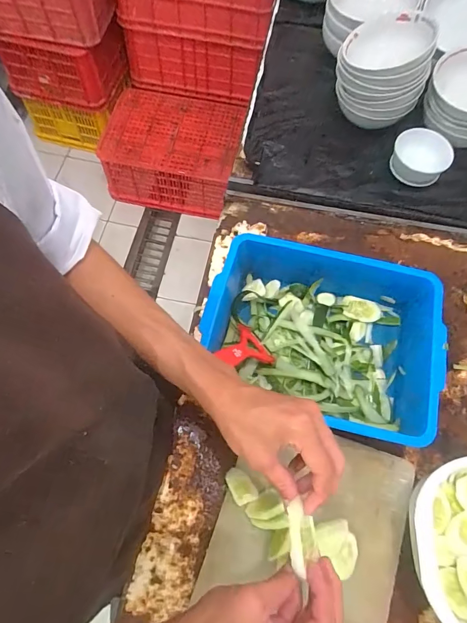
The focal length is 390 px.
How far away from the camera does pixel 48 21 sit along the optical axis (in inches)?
53.12

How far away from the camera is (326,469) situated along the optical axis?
32.6 centimetres

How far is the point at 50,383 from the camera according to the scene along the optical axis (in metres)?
0.241

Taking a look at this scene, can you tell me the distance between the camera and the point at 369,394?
551mm

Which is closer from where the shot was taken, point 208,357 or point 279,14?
point 208,357

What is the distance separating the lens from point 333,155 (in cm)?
74.1

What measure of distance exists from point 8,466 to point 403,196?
0.721 metres

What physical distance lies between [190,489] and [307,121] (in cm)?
69.1

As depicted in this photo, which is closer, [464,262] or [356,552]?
[356,552]

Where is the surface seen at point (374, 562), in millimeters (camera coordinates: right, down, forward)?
(174, 308, 474)

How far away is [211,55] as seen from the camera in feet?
4.817

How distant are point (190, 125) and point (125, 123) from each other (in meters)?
0.270

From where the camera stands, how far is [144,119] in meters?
1.615

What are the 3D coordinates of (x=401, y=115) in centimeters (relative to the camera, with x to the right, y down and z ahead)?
(31.2, -36.4, 71.8)

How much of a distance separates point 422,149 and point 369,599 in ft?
2.213

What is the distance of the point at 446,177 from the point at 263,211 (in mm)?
365

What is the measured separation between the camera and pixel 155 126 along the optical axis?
1618mm

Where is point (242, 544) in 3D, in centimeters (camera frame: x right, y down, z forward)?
(1.2, 29.3, 48.6)

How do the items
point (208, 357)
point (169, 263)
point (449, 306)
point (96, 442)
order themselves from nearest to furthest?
point (96, 442) → point (208, 357) → point (449, 306) → point (169, 263)

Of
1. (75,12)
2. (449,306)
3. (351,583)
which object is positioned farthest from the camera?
(75,12)

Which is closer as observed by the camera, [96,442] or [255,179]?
[96,442]

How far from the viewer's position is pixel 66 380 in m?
0.259

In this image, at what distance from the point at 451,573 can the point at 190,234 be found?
4.847 feet
